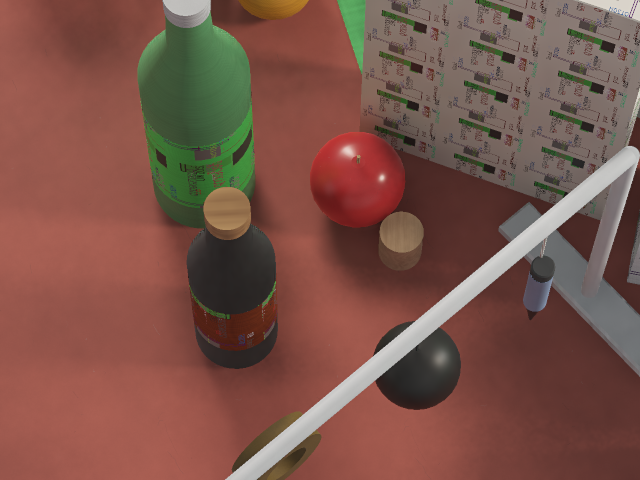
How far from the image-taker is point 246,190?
1806mm

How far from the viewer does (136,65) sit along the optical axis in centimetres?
187.7

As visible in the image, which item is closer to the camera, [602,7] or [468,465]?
[602,7]

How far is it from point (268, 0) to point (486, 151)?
0.202m

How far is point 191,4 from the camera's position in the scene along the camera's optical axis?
155.9 cm

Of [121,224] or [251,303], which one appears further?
[121,224]

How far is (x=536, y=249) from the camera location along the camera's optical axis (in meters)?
1.810

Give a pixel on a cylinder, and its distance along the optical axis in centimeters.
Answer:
(400, 241), 178.5 centimeters

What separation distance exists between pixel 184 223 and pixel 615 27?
1.348ft

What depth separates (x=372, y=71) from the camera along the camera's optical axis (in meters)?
1.745

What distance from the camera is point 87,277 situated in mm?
1813

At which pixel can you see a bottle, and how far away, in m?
(196, 111), 1.646 m

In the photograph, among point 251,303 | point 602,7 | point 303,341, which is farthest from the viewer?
point 303,341

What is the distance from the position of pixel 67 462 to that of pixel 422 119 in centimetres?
35.3

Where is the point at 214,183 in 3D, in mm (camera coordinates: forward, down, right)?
(1752, -40, -74)

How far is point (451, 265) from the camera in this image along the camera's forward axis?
181.8 cm

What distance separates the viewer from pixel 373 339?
1797 millimetres

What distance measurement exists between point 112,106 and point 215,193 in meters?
0.298

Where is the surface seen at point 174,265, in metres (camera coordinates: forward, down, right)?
(1.817, 0.019, -0.107)
